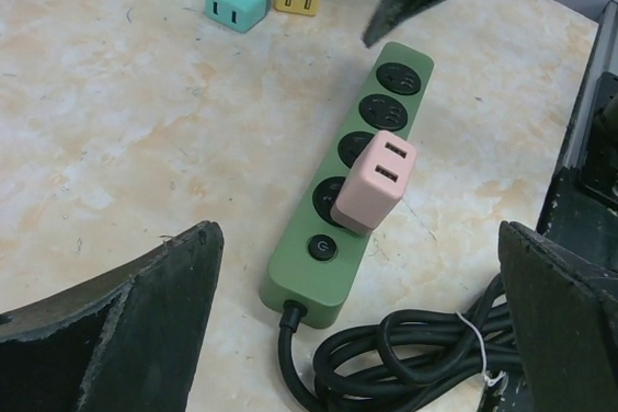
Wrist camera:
Would the yellow plug at (297, 1) survive a crop that discards everything to the left of the gripper?
No.
If a loop walks image rows from top to bottom, which of the pink plug at (384, 166) or the green power strip does it hit last?
The green power strip.
By the rule that equal-sized things look smaller with distance, which of two equal-sized objects at these positions would seem smallest, the yellow plug at (297, 1) or the pink plug at (384, 166)?
The yellow plug.
Seen from the wrist camera, if a straight sideways move brings the gripper against the yellow plug at (297, 1), which side of the yellow plug at (297, 1), right or left, stays untouched?
Left.
